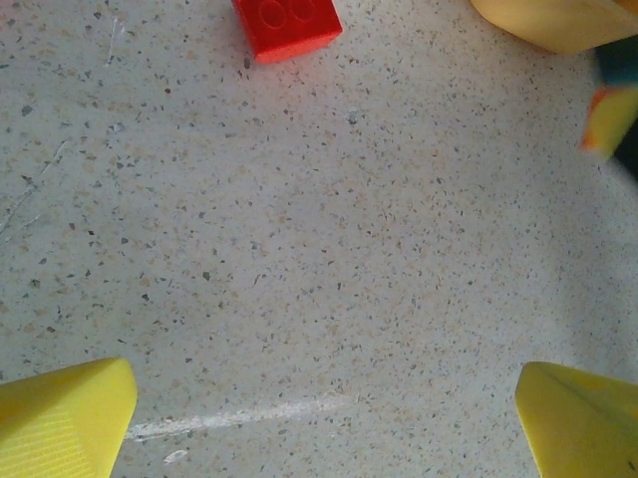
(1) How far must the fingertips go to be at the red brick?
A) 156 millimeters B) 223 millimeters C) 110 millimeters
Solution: A
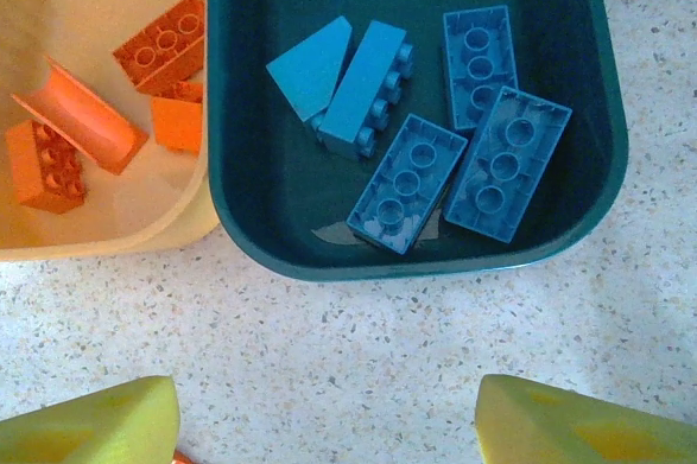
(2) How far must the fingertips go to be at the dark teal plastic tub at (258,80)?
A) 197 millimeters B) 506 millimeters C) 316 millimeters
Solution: A
